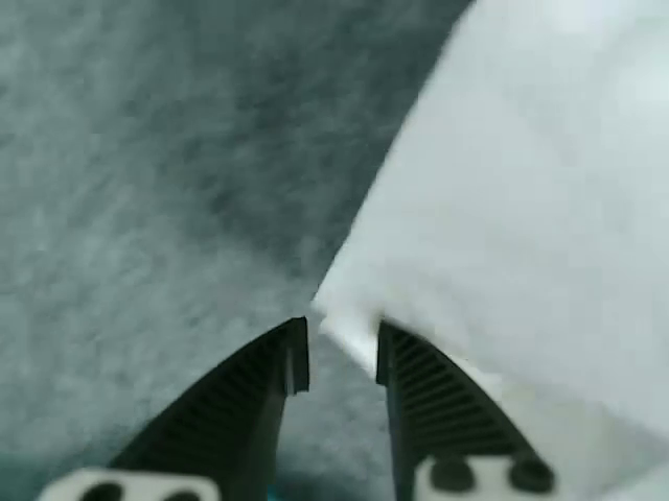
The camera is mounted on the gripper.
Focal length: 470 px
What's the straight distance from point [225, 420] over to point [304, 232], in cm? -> 6.0
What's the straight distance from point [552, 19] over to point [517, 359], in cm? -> 9.2
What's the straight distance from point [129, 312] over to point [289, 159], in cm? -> 7.1
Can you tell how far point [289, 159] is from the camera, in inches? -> 5.1
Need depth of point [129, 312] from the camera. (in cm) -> 14.8
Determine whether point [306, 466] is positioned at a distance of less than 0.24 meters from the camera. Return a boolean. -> true
